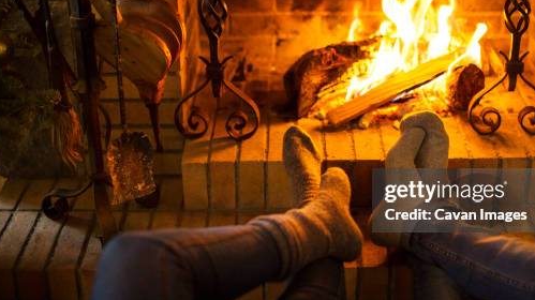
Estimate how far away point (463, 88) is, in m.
2.396
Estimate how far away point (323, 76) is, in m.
2.426
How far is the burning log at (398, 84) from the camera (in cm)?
234.6
